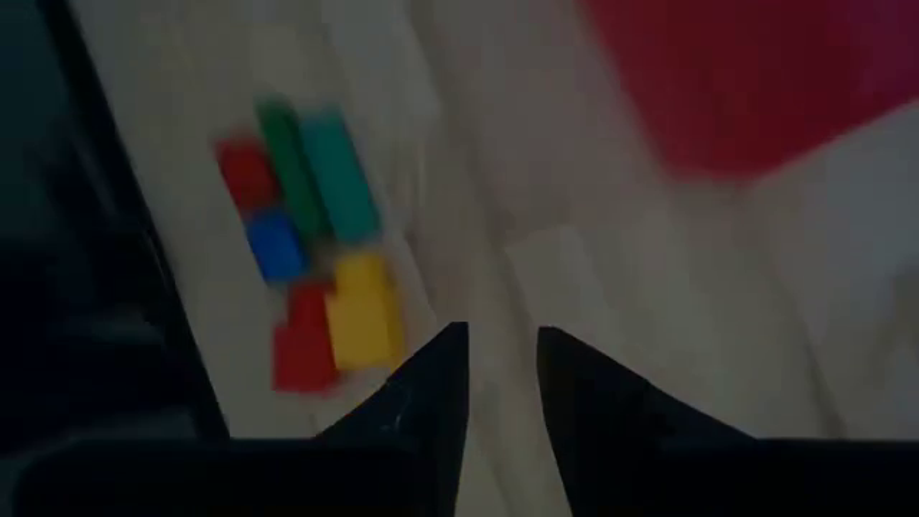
Compute the distance from the fingertips to the studded yellow block at 362,308.
15 cm
I'm trying to aim at the red block at 244,162 — tell me the sideways and up/down shift.
13 cm left, then 2 cm up
Should the jaws be shifted right to match up with the blue block at 282,259? Reply YES or NO.
NO
In this picture, how far from the camera is the blue block at 282,259?
25 cm
